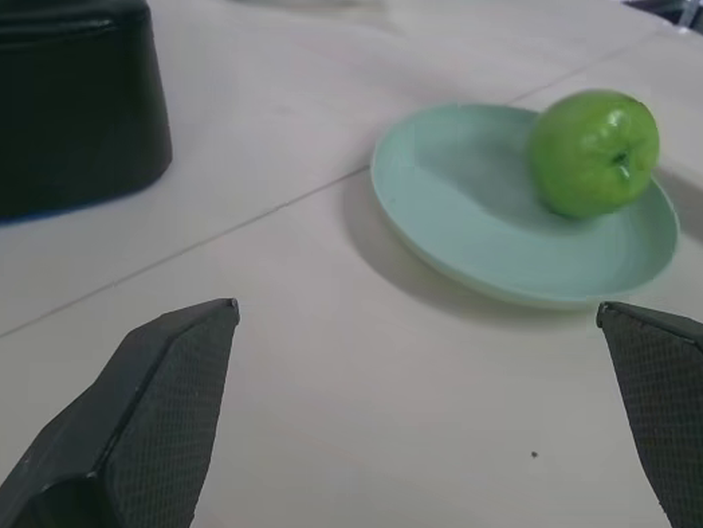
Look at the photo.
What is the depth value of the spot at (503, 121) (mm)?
About 392 mm.

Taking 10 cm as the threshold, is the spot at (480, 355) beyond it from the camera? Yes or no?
yes

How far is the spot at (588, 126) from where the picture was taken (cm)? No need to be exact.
29 cm from the camera.

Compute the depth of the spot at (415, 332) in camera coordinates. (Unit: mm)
266 mm from the camera.

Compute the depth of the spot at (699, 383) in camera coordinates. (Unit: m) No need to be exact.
0.07 m.

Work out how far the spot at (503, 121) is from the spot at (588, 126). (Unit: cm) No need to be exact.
Best guess: 11 cm.

